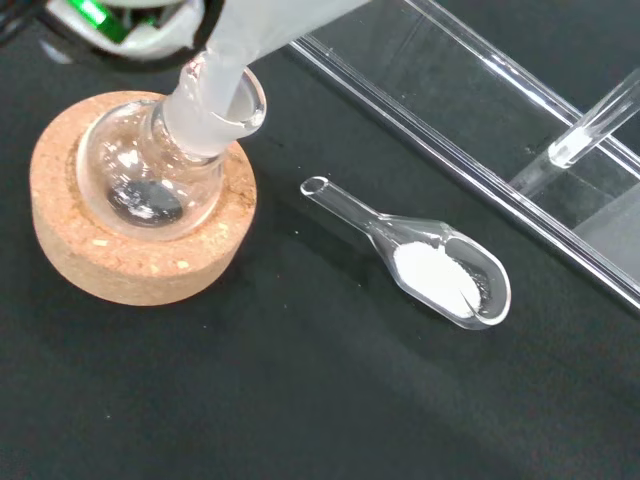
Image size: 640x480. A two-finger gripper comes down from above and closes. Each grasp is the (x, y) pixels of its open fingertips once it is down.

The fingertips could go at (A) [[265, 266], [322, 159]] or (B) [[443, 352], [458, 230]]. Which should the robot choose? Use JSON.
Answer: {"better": "B", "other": "off_balance"}

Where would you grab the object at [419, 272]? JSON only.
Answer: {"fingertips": [[437, 350], [466, 232]]}

